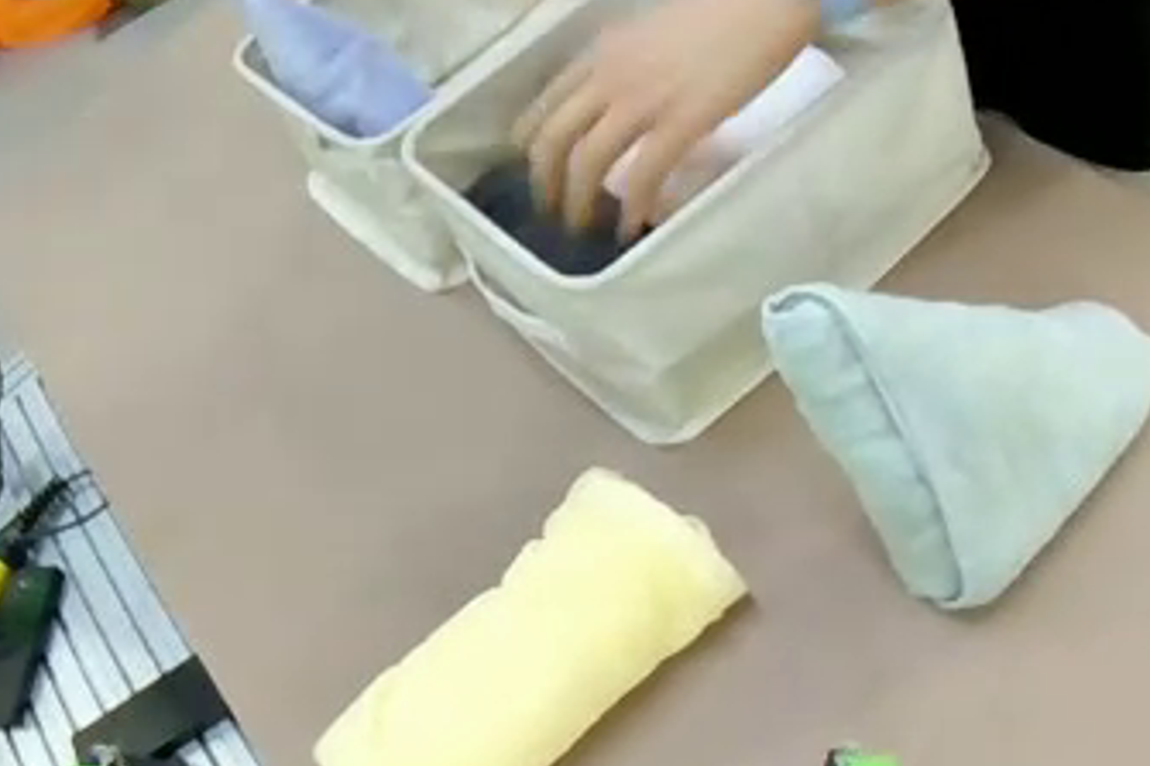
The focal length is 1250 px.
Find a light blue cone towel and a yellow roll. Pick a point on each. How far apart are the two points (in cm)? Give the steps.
Light blue cone towel: pixel (976, 424), depth ≈ 50.3 cm
Yellow roll: pixel (623, 578), depth ≈ 59.0 cm
Gap across the image ≈ 16.1 cm
Depth gap = 59.0 - 50.3 = 8.7 cm
Total distance = √(gap across the image² + depth gap²) = √(16.1² + 8.7²) = 18.3 cm
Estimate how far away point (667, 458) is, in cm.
69.6
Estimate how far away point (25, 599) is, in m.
1.038
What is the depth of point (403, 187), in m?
0.782
